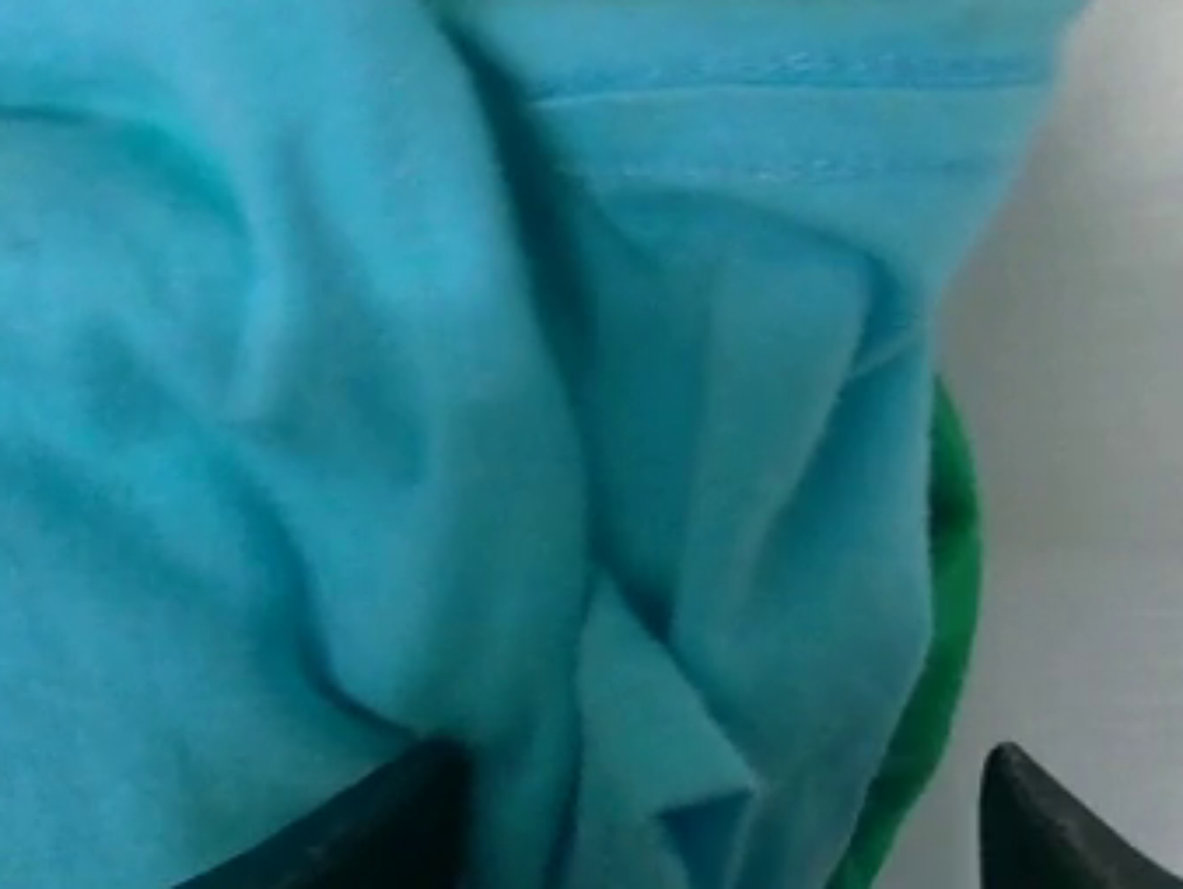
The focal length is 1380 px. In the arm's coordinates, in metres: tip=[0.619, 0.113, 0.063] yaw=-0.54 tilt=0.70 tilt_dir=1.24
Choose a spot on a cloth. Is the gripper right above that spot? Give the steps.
Cloth: pixel (320, 306)
Spot straight below the gripper: (710, 761)
Gap right in the image ≈ -0.024 m
Gap up in the image ≈ 0.048 m
Image right, in the arm's axes = (cos(yaw), sin(yaw)) = (cos(-0.54), sin(-0.54)) = (0.858, -0.514)
Image up, in the arm's axes = (-sin(yaw), cos(yaw)) = (0.514, 0.858)
Move = gap right × image right + gap up × image up = -0.024 × (0.858, -0.514) + 0.048 × (0.514, 0.858) = (0.004, 0.054) m
New position = tip + move = (0.619, 0.113) + (0.004, 0.054) = (0.623, 0.167) m
Distance to move = √(0.004² + 0.054²) = 0.054 m
Lined up (within 0.02 m)? 0.054 ≥ 0.02, so no
